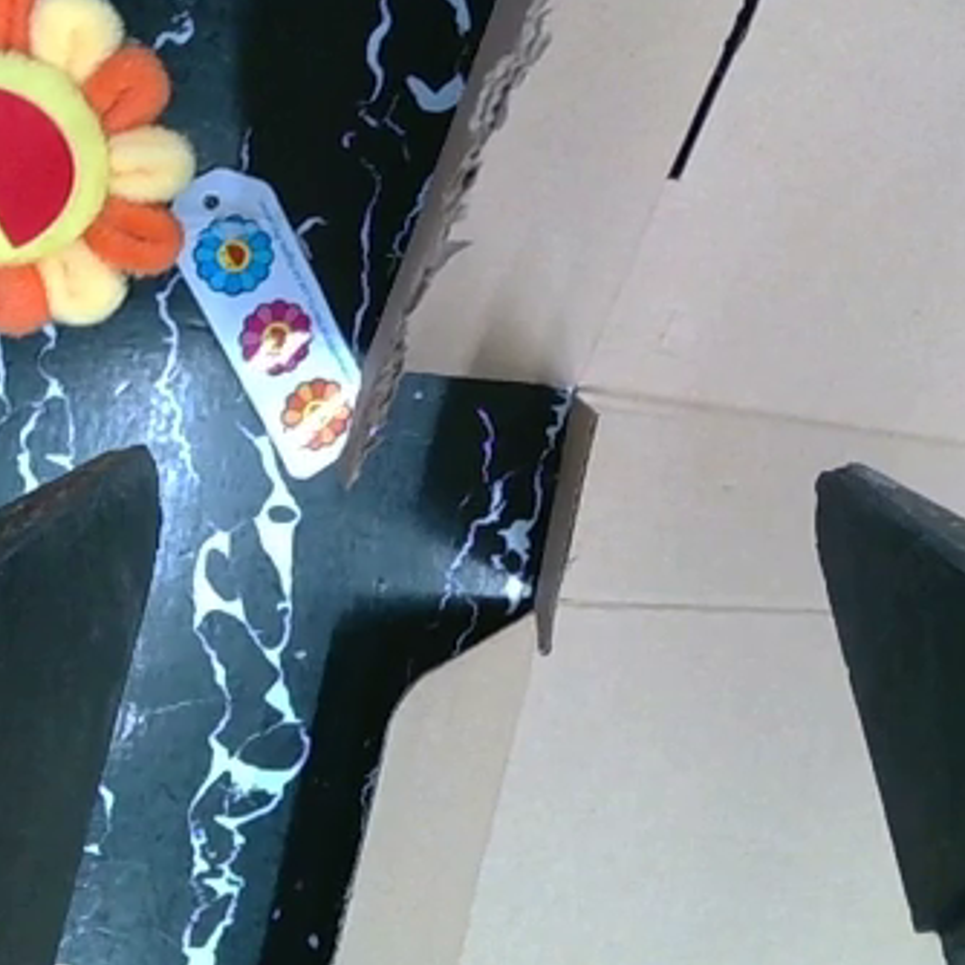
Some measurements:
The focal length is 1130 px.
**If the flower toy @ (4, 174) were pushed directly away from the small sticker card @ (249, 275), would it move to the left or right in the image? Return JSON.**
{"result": "left"}

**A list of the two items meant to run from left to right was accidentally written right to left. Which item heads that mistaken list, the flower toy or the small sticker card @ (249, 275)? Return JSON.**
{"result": "the small sticker card"}

